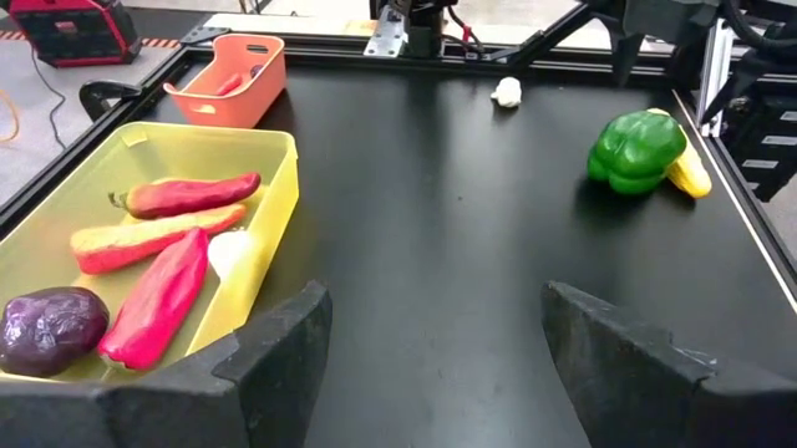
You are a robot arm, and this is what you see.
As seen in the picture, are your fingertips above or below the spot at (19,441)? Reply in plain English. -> In the picture, the fingertips are above the spot at (19,441).
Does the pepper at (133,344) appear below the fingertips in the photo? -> Yes.
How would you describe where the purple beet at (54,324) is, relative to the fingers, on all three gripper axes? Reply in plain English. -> 25.0 centimeters to the left, 10.0 centimeters down and 13.8 centimeters forward in the hand's frame.
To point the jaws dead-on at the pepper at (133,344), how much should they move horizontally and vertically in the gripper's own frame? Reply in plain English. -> Translate 20.3 centimeters to the left and 12.1 centimeters down.
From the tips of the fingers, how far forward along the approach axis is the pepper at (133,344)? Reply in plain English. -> About 14.4 centimeters.
